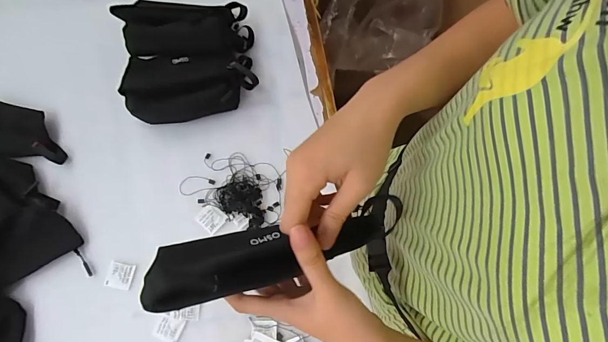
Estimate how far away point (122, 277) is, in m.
0.54
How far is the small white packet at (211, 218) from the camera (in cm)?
56.2
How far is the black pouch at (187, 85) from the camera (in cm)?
58.6
